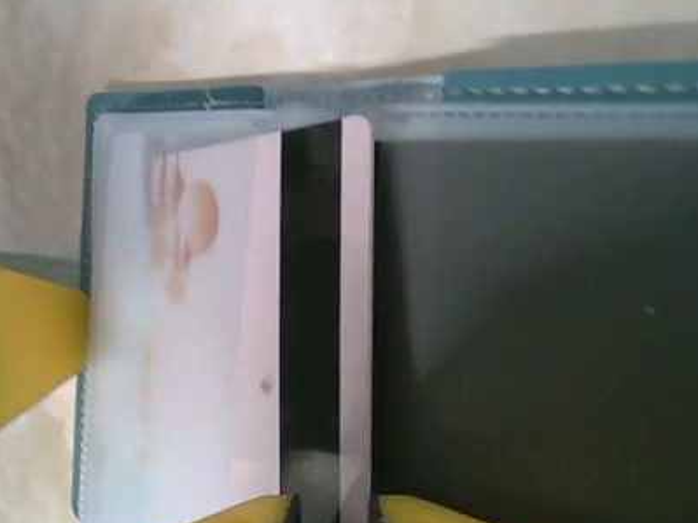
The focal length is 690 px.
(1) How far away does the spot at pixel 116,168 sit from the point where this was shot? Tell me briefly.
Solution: Roughly 14.9 cm.
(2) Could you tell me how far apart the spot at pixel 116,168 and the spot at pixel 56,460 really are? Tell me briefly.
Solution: Around 8.8 cm.
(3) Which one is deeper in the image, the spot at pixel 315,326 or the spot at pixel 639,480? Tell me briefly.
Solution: That would be the spot at pixel 315,326.
